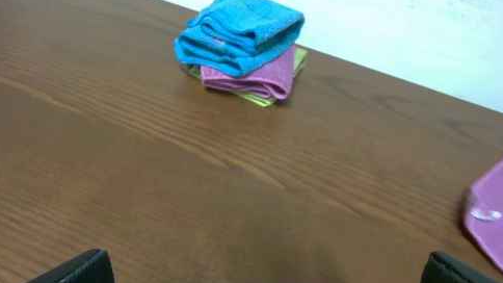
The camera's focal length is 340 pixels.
Could you check whether the gripper is right or left of the blue cloth at (244,29) in this image?
Answer:
Right
Is the gripper to the right or left of the lime-green cloth at (191,69) in the image?
Answer:
Right
moving the gripper 70 centimetres forward: do the fingertips end up past the blue cloth at (244,29)? True or false?
Answer:
True
Picture the gripper moving 80 centimetres forward the way it points: would its fingertips end up past the lime-green cloth at (191,69)? True or false?
Answer:
True
